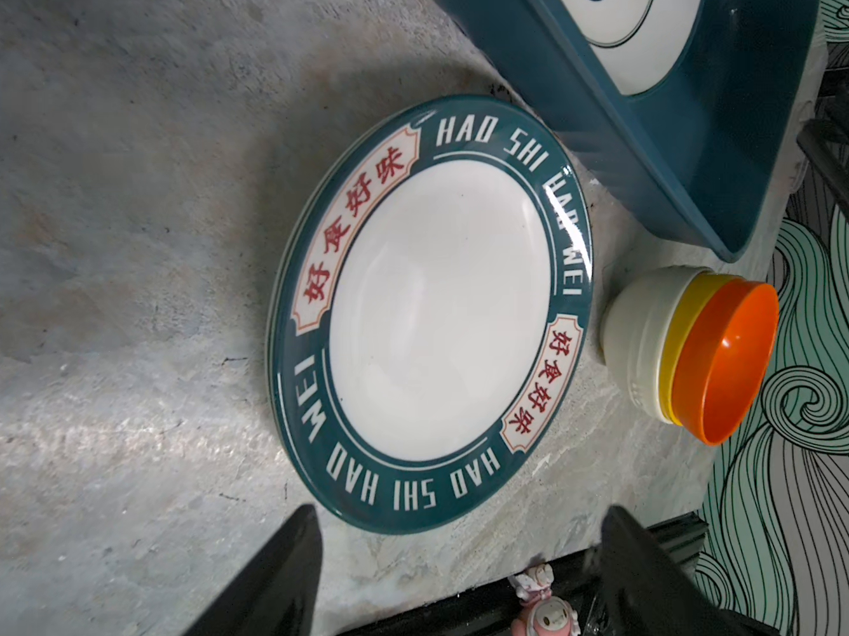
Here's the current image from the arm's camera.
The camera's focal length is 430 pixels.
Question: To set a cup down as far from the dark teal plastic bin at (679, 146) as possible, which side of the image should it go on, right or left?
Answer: left

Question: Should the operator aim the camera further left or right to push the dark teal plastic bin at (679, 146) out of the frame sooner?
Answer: left

